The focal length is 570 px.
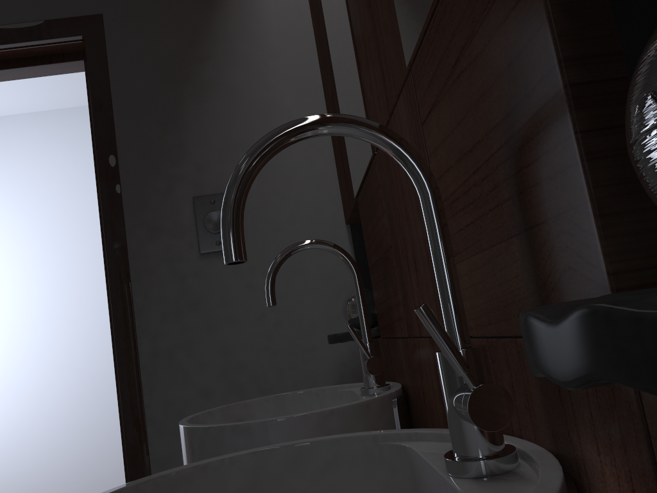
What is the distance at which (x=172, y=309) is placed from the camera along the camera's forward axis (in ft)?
5.06

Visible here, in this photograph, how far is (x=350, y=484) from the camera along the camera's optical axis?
619 millimetres

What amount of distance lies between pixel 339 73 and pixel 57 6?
970mm

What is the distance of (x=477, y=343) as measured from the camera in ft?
1.87

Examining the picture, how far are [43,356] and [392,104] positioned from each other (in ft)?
9.39

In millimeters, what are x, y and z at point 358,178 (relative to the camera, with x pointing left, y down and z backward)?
(-63, -142, -1194)

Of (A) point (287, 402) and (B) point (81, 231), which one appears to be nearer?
(A) point (287, 402)

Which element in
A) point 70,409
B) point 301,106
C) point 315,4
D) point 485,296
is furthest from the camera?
point 70,409

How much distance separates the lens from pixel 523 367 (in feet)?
1.51

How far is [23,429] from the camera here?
296cm

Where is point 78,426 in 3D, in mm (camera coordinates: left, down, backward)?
(1308, 942, -2979)

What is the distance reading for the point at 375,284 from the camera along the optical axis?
1.20 meters

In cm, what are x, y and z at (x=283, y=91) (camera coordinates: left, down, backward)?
(13, -45, -166)

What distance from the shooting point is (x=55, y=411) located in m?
2.99

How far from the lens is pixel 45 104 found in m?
3.17

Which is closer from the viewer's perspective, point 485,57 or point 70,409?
point 485,57

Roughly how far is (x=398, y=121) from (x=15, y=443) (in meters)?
3.02

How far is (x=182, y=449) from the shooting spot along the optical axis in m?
0.97

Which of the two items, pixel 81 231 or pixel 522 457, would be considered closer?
pixel 522 457

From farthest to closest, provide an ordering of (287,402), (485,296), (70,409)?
(70,409) > (287,402) > (485,296)

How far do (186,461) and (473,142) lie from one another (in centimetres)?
74

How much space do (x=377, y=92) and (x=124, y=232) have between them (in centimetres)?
96

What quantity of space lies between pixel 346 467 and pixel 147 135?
1259mm
